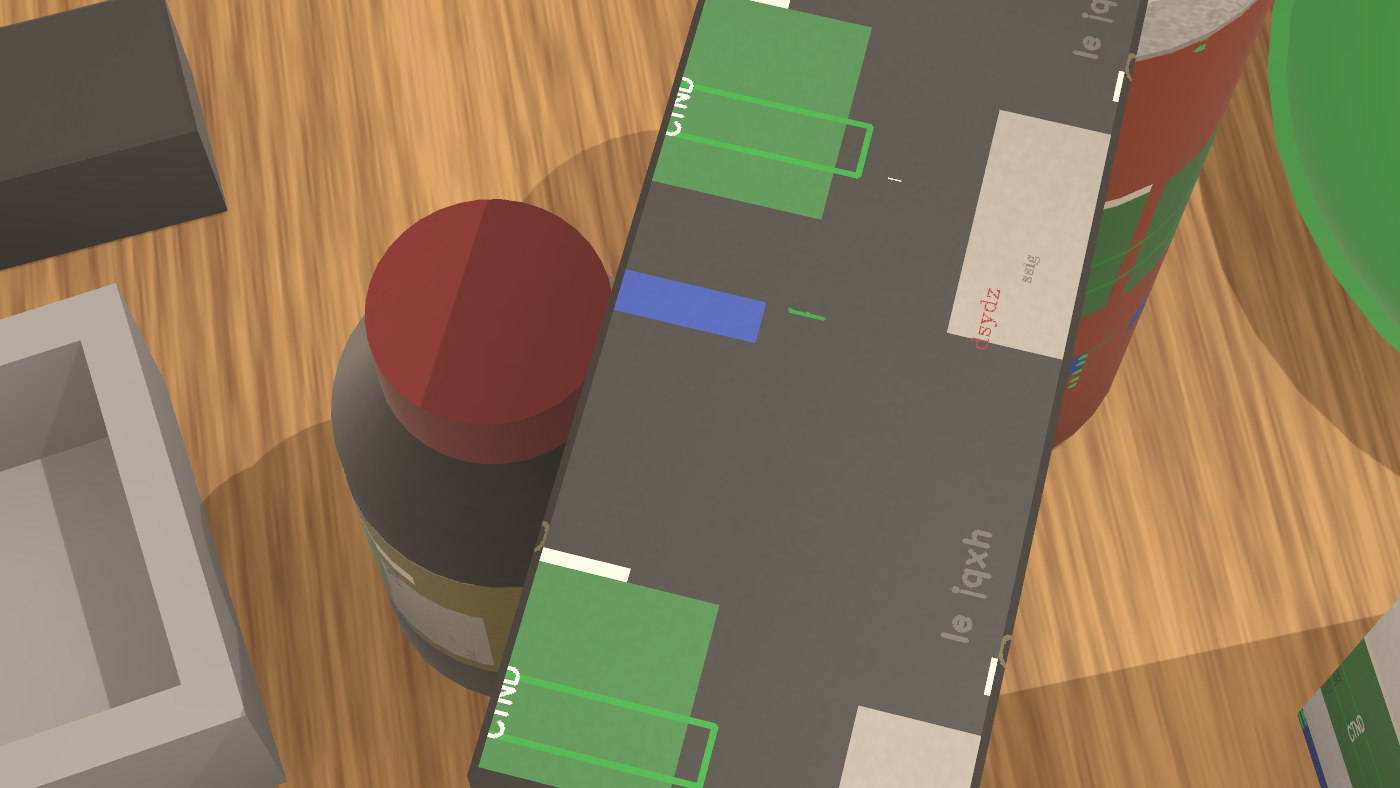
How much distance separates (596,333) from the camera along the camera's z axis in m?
0.29

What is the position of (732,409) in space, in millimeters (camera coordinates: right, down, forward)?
(3, 1, 214)

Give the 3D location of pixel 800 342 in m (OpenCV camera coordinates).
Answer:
(0.009, -0.005, 0.217)

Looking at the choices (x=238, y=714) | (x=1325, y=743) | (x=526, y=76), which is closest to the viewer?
(x=238, y=714)

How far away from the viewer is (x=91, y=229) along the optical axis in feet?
1.30

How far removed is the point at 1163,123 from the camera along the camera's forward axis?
286 millimetres

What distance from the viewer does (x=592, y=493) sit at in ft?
0.69

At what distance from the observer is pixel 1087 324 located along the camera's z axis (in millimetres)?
338

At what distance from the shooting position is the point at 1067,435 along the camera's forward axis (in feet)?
1.26

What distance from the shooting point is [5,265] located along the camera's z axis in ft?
1.31

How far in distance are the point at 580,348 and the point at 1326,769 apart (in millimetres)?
142

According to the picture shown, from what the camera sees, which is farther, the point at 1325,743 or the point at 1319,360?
the point at 1319,360

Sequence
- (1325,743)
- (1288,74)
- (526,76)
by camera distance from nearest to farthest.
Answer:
(1325,743), (1288,74), (526,76)

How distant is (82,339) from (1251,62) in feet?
0.66

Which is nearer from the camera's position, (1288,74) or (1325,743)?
(1325,743)

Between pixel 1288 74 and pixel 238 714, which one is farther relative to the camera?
pixel 1288 74

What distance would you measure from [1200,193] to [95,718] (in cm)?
19.7

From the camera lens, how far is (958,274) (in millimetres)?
219

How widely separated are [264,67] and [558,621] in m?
0.23

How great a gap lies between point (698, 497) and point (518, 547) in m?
0.10

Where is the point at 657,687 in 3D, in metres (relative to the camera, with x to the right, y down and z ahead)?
(-0.004, 0.024, 0.204)

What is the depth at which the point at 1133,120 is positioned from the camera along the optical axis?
0.28 m
